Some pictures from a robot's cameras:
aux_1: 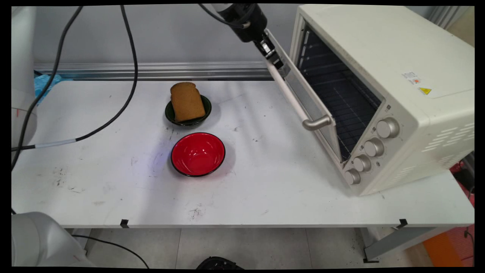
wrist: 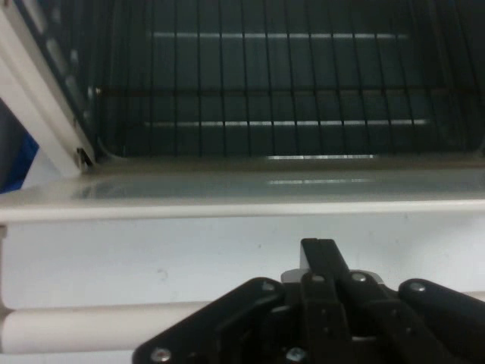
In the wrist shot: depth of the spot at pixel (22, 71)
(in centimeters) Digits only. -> 27.0
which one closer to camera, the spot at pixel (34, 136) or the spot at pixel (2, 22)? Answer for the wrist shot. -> spot at pixel (2, 22)
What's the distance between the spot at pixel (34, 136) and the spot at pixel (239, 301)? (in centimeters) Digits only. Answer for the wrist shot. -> 27.0
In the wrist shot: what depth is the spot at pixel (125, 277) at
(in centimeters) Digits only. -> 44.5
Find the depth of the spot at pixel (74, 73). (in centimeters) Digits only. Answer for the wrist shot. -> 36.2
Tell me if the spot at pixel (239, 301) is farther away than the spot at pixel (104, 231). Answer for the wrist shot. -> no
